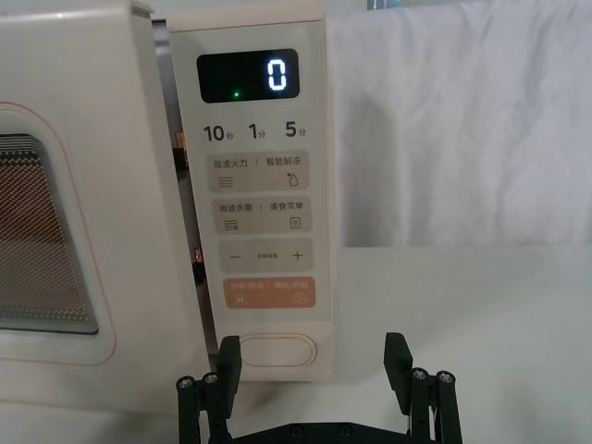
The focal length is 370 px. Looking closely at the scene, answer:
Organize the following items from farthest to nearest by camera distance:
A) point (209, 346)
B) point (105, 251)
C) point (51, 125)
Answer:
point (209, 346) > point (105, 251) > point (51, 125)

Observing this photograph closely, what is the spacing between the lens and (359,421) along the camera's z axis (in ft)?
0.804

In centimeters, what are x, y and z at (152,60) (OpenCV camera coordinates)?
(-6.0, -6.9, 15.3)

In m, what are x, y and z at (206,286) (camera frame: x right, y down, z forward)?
(-0.058, 0.041, 0.241)

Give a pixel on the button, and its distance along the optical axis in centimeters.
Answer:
[275,351], 25.2 centimeters

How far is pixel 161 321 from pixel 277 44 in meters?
0.153

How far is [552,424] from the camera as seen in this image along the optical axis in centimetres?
23.6

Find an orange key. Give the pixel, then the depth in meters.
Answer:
[268, 292], 0.235 meters

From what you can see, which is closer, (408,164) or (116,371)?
(116,371)

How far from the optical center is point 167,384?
0.203m

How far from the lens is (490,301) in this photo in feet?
1.194

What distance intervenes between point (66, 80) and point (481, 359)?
329mm

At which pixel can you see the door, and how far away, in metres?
[120, 186], 0.162 metres

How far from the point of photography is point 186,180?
212mm

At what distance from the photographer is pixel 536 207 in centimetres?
53.7

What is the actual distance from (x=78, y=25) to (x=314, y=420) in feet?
0.838

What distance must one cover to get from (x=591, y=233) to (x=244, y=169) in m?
0.578

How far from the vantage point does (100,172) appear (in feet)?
0.525

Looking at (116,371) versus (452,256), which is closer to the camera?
(116,371)

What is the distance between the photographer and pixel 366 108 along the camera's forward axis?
51.7cm
